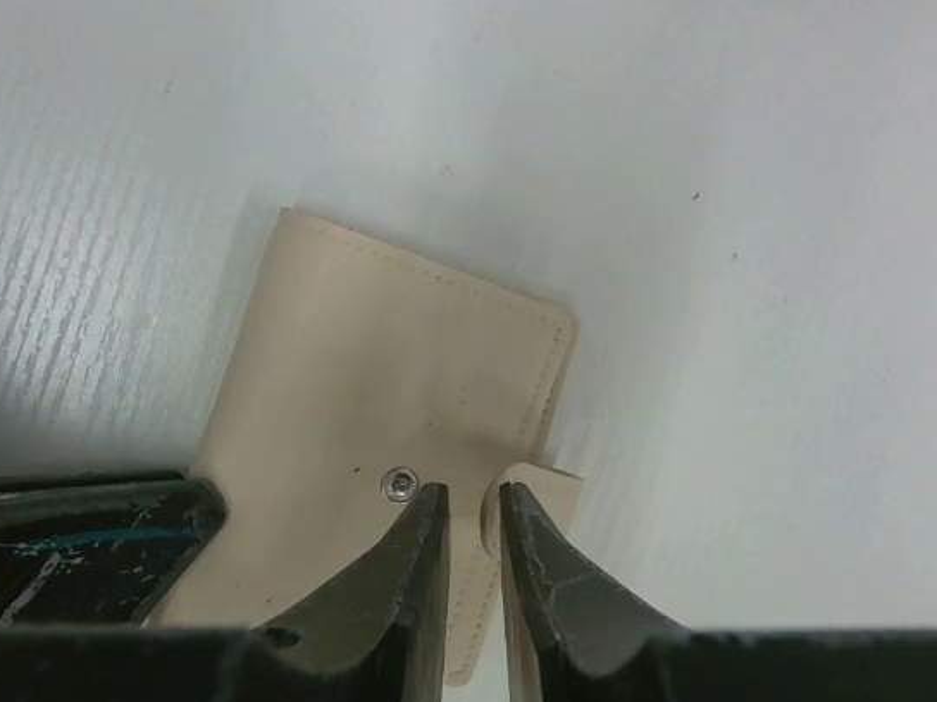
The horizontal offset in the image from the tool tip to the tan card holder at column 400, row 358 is 1.7 cm left.
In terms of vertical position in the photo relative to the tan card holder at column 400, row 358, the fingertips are further down.
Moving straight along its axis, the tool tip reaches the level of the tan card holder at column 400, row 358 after 3.8 cm.
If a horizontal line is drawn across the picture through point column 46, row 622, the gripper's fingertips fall above it.
